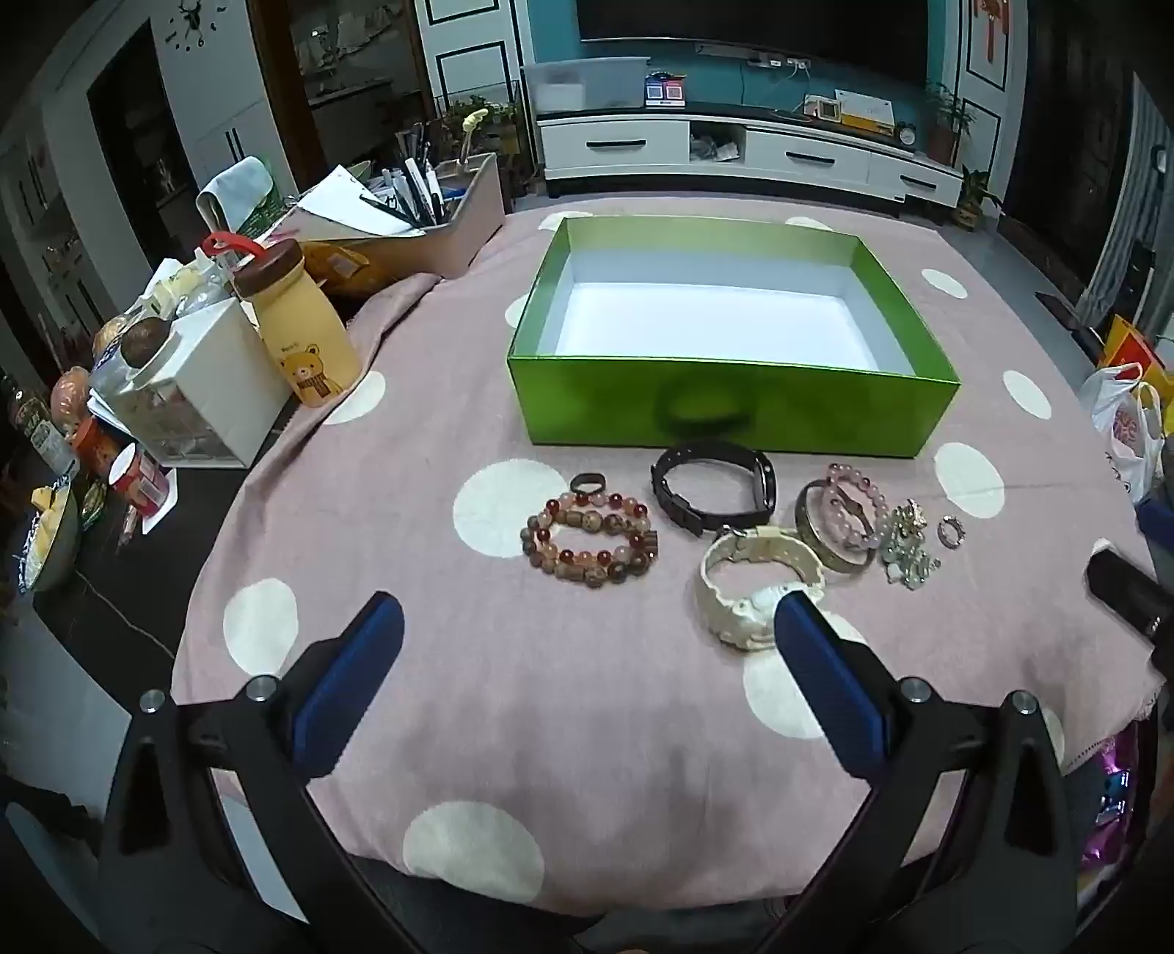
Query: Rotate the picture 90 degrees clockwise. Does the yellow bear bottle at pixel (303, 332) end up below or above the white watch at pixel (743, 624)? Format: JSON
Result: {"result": "above"}
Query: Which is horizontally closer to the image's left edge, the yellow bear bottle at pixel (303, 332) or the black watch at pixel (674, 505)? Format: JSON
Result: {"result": "the yellow bear bottle"}
